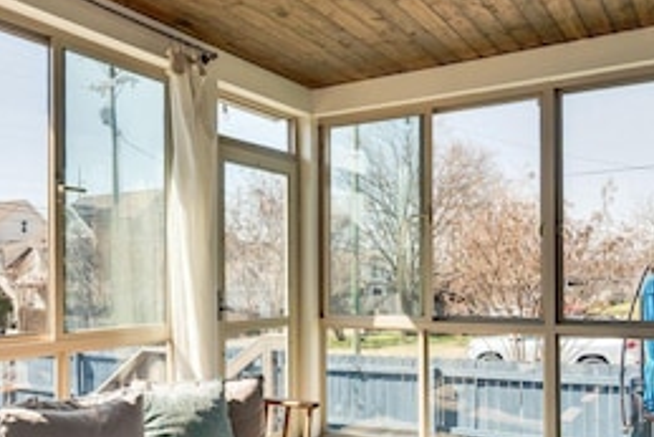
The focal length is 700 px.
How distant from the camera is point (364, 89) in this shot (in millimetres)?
5035

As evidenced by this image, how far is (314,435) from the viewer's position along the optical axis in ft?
16.3

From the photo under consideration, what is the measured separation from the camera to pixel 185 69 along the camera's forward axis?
12.8 ft

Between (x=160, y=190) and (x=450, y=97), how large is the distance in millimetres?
2026

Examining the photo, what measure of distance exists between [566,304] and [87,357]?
2799 mm

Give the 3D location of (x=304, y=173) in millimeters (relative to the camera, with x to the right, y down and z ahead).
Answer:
(-166, -313, 5170)

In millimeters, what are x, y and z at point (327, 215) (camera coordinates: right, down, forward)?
(0, -1, 5126)

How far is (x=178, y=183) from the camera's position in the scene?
3.87 m

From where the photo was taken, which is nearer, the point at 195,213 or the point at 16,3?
the point at 16,3

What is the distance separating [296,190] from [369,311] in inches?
40.2

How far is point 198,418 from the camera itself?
2.79 m

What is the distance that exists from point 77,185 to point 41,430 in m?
1.49

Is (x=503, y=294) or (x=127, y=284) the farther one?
(x=503, y=294)

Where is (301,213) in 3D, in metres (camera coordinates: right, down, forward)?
(-0.18, -0.02, 5.11)

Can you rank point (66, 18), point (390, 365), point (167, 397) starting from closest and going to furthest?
1. point (167, 397)
2. point (66, 18)
3. point (390, 365)

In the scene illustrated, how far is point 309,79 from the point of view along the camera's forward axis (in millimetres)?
5065

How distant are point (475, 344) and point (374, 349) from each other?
2.43 ft

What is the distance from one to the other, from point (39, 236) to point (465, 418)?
9.65ft

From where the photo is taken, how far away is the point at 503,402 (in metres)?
4.48

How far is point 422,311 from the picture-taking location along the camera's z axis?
4.78 m

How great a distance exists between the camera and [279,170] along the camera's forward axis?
16.3 ft

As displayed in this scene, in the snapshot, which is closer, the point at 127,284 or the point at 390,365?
the point at 127,284

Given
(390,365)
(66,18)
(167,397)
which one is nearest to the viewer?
(167,397)
